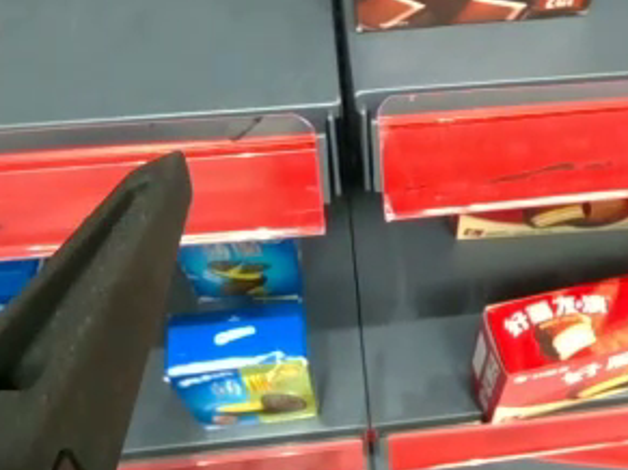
How far into the scene is the spot at (294, 123), counting from the camera? Answer in a sentence. It's roughly 263 mm from the lens.
How far would I have to move to get from the spot at (212, 361) to the spot at (581, 436) in a straight line? Tell me briefly. Best guess: 349 mm.
Where along the depth axis is the spot at (380, 54), counting from the camera? Tell me briefly. Somewhere near 273 mm.
Ranking the spot at (495, 14) and the spot at (294, 354) by distance from the camera, which comes out farther? Answer in a sentence. The spot at (294, 354) is the farther one.
What's the depth to the spot at (467, 451)? Tell me briefly. Roughly 639 mm from the viewpoint.
Which is the more distant of the spot at (581, 436) and the spot at (212, 361)? Answer in a sentence. The more distant is the spot at (581, 436).
Tell me how far it is between the spot at (294, 354) and the spot at (495, 14). Answer in a sentence. I get 322 mm.
how far is it the spot at (294, 123) to the spot at (467, 451)
Tell me briefly. Straight line: 470 mm.
